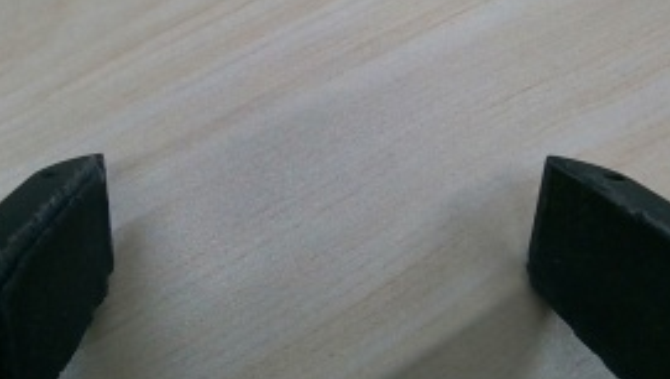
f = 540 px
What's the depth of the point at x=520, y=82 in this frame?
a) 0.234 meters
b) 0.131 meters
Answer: b) 0.131 meters
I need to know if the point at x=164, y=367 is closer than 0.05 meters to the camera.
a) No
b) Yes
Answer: a) No
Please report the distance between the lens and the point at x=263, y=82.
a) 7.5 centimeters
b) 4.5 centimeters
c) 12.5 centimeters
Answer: c) 12.5 centimeters
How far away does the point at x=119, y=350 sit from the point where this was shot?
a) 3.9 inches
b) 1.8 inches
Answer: a) 3.9 inches
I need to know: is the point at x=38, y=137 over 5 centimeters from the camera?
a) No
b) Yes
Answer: b) Yes
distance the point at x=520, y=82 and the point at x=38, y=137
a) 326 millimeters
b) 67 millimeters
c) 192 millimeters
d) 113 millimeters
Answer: d) 113 millimeters
